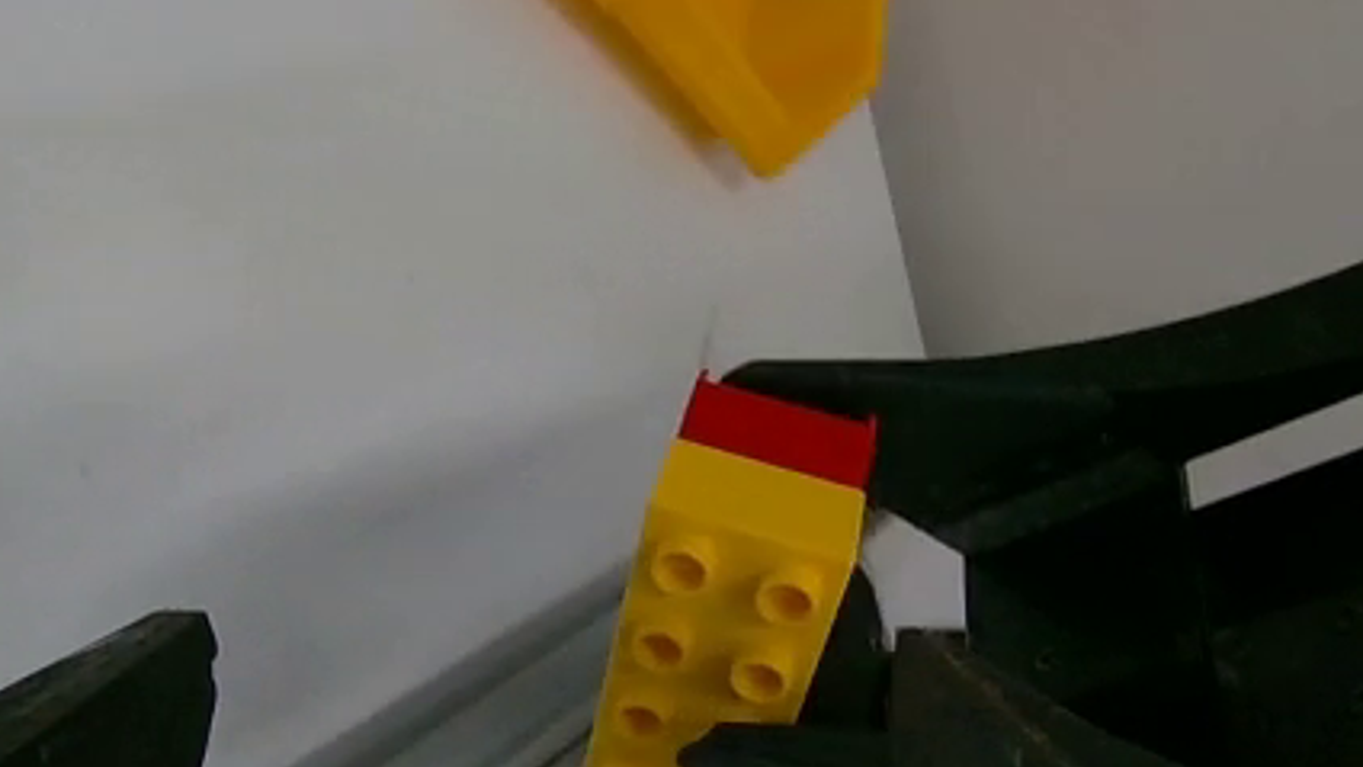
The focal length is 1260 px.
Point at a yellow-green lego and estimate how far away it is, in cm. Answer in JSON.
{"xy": [745, 560], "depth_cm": 18.6}
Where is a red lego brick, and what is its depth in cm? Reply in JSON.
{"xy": [732, 418], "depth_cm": 20.9}
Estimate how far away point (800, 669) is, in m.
0.195
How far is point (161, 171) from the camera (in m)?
0.384
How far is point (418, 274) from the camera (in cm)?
46.2
